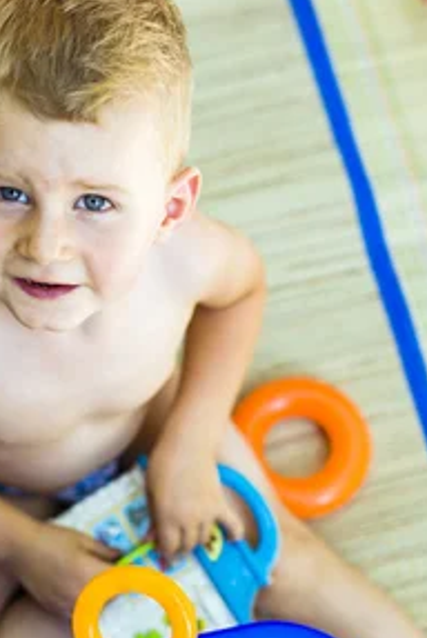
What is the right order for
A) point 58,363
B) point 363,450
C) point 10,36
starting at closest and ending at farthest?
1. point 10,36
2. point 58,363
3. point 363,450

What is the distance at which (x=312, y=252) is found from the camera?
1.22 meters

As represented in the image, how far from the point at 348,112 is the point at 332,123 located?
2 centimetres

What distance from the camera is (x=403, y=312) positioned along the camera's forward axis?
1197 millimetres

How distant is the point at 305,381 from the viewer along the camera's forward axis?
114cm

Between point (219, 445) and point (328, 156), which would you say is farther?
point (328, 156)

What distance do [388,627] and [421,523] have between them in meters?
0.12

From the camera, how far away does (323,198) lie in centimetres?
124

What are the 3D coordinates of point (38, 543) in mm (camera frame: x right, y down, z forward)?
(-118, 151, 930)

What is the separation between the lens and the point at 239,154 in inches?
49.2

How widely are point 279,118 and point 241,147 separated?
47 mm

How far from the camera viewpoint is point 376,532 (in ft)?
3.63

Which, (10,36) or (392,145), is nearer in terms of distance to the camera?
(10,36)

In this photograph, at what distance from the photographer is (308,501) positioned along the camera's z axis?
1087 mm

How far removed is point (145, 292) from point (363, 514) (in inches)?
12.9

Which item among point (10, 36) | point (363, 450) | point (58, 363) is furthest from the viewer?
point (363, 450)

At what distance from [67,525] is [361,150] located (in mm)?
482

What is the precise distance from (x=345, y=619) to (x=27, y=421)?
0.94ft

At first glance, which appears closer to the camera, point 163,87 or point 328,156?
point 163,87

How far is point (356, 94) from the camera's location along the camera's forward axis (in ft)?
4.24

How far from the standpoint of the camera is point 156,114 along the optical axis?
697 millimetres

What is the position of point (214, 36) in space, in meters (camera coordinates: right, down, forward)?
(0.00, -0.26, 1.30)

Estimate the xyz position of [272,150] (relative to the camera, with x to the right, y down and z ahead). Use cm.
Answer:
(5, -15, 126)
